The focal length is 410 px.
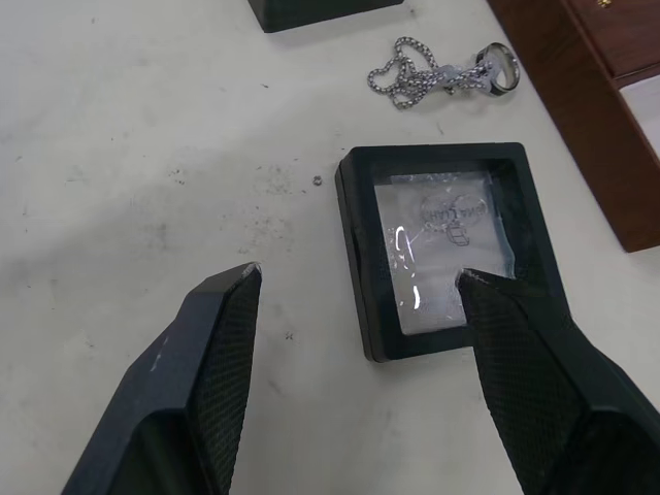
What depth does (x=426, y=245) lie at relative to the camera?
5.52 inches

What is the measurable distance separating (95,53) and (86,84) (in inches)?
0.47

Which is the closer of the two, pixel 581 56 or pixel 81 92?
pixel 81 92

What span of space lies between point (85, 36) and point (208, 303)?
11.2cm

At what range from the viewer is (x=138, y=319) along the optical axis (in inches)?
4.57

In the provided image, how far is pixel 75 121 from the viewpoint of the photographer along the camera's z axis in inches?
4.91

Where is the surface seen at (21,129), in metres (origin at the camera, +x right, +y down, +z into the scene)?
(-0.094, -0.035, 0.121)

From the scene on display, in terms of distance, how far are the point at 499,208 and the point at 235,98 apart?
10.4cm

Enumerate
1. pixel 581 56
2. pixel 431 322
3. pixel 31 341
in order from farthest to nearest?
1. pixel 581 56
2. pixel 431 322
3. pixel 31 341

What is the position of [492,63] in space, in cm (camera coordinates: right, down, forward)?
(6.5, -7.4, 16.2)

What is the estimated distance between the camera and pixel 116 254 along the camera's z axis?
11.9 centimetres

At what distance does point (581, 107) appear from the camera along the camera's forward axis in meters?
0.165

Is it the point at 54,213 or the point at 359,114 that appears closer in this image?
the point at 54,213

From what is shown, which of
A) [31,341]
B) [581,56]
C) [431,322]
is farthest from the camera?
[581,56]

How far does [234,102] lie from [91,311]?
0.080m

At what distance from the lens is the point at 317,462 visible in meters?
0.118

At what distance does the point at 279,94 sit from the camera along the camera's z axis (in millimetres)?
143

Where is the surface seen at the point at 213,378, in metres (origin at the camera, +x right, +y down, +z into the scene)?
(-0.019, 0.022, 0.067)

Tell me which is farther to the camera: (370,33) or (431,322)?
(370,33)

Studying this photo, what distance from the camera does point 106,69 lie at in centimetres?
13.1

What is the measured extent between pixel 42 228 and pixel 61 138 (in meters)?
0.029

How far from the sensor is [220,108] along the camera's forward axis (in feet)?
0.448

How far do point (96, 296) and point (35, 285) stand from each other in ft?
0.053
